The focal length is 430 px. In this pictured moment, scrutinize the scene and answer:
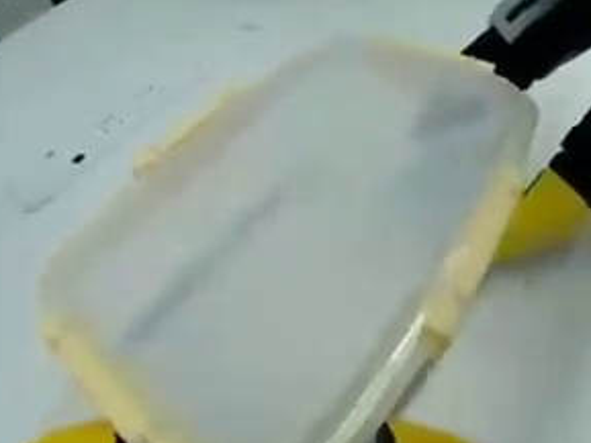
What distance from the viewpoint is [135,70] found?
37.6cm

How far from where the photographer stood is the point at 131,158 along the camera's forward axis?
0.28m

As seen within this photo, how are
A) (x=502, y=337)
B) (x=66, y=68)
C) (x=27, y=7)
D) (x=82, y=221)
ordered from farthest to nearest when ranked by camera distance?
(x=27, y=7) > (x=66, y=68) > (x=82, y=221) > (x=502, y=337)

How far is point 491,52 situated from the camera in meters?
0.18

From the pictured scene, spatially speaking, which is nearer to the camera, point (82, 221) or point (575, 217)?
point (575, 217)

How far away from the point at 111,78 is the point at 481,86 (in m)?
0.34

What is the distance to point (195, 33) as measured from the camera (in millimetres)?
410

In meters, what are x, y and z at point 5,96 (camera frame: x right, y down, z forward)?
(-0.351, -0.155, 0.424)

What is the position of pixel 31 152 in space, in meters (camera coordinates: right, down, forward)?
(-0.223, -0.060, 0.316)

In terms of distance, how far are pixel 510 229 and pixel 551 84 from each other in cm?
18.6

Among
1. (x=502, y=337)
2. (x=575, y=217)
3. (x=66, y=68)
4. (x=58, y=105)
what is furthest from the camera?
(x=66, y=68)

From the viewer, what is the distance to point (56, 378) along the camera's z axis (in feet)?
0.57

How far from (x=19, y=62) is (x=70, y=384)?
1.793 feet

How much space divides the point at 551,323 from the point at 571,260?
0.123ft

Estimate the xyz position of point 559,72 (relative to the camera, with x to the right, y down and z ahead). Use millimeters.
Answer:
(209, -116, 278)

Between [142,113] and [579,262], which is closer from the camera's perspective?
[579,262]

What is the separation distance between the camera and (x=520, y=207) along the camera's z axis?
0.497 feet

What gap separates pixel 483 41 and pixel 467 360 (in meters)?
0.14

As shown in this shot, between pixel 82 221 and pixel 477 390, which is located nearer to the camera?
pixel 477 390

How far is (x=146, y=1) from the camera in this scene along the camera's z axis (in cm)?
55.0

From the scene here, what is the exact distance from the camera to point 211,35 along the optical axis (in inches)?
15.62

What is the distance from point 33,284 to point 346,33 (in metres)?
0.31

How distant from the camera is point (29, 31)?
63.1 cm
